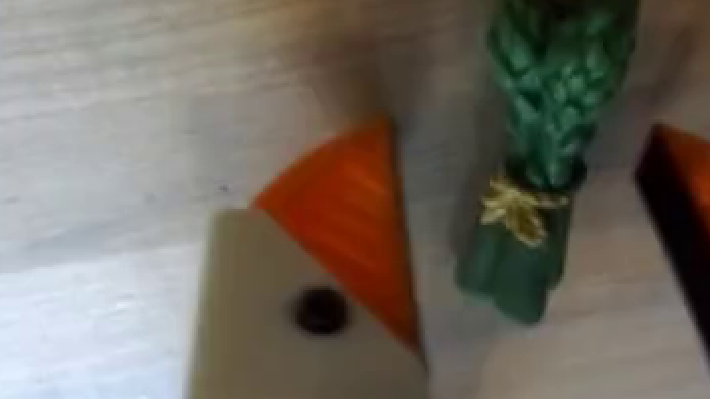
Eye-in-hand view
Q1. Does the camera see the spot at (142,55) at a greater distance than the spot at (541,397)? Return a boolean.
A1. False

Q2. Is the vegetable near (547,134) nearer than 10 inches to the camera or not? Return a boolean.
A2. True

Q3. Estimate the distance that separates the vegetable near (547,134) and the spot at (142,55). A rough figure will do. Tell me briefly.
A3. Just about 4 inches.

Q4. How far away from the viewer does the spot at (33,165) sit? A rough figure will do. Tell me briefly.
A4. 6 inches.

